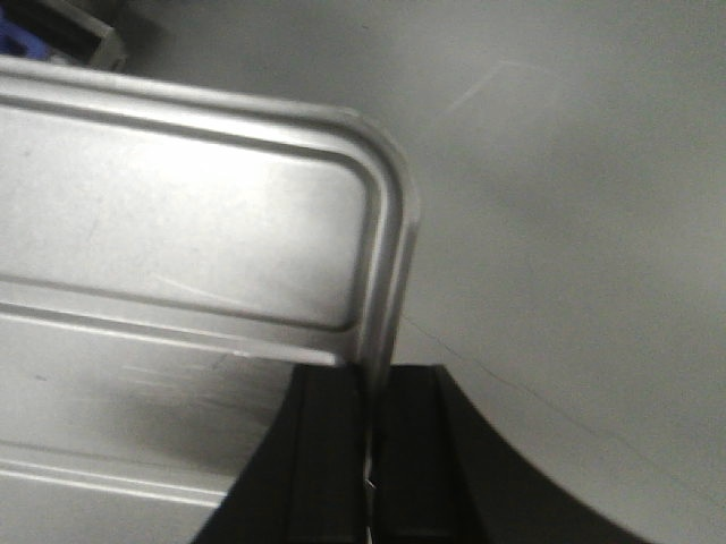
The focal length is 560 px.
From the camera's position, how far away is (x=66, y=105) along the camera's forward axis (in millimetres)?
109

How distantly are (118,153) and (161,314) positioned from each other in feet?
0.11

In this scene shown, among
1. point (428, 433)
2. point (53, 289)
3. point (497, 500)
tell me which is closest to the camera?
point (497, 500)

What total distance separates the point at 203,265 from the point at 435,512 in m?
0.07

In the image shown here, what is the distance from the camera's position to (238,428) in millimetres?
132

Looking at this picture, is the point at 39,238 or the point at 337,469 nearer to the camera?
the point at 337,469

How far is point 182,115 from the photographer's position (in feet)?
0.36

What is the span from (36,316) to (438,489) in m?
0.09

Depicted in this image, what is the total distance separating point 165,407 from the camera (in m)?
0.13

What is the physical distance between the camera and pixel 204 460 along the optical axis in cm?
13.7

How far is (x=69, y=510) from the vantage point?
0.15m

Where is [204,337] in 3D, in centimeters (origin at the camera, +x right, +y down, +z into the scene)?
(-3.4, 1.8, 12.0)

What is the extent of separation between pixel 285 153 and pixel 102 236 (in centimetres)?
4.2

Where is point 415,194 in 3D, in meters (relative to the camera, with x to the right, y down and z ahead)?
(0.010, -0.012, 0.110)

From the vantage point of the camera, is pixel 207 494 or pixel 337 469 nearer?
pixel 337 469

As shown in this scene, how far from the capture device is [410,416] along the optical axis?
97 mm

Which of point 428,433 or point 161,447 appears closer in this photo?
point 428,433

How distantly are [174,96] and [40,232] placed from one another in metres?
0.04

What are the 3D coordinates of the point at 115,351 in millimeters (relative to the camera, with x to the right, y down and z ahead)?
(-55, 22, 125)

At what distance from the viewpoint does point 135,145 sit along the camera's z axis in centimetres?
11.3

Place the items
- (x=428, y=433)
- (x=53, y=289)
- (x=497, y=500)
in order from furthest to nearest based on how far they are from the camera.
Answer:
1. (x=53, y=289)
2. (x=428, y=433)
3. (x=497, y=500)

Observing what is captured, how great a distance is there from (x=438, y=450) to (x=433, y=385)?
0.02 meters

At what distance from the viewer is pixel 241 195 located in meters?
0.12
